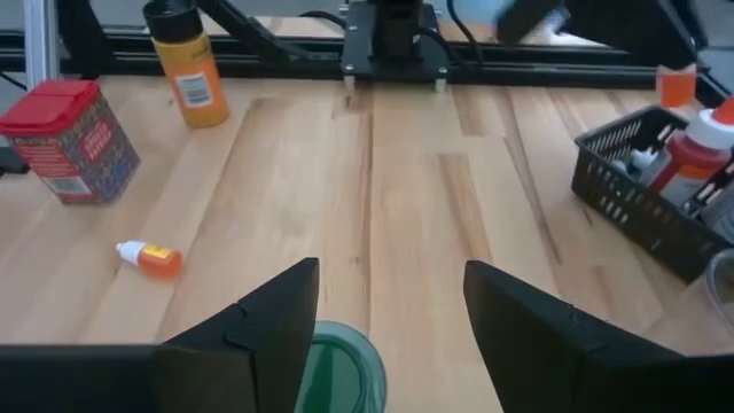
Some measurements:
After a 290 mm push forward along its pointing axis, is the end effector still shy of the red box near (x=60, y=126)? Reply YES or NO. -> NO
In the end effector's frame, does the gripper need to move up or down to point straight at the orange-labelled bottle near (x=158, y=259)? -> It's down in the gripper's frame.
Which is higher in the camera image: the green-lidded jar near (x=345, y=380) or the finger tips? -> The finger tips are higher in the camera image.
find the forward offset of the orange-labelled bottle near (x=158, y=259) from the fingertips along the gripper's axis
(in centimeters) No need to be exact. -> Approx. 13 cm.
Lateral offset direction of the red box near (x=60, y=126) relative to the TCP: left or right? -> The red box near (x=60, y=126)? left.
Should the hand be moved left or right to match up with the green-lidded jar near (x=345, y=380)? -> Left!
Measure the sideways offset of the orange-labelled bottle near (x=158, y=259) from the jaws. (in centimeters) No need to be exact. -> Looks like 15 cm left.
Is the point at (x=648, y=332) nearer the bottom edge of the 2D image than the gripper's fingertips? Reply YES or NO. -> YES.
